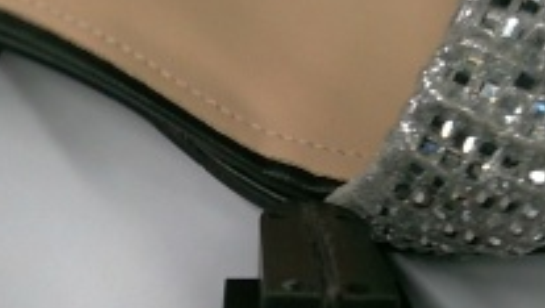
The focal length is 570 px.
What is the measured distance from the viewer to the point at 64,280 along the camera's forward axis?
0.391 ft

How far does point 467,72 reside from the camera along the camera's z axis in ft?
0.313

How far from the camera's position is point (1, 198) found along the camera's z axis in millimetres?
132

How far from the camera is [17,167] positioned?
136 millimetres

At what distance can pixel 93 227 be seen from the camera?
4.92 inches

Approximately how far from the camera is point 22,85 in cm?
14.9

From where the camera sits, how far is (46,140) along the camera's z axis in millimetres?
139

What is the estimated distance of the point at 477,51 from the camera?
9.5 cm

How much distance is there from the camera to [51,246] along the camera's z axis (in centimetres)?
12.4
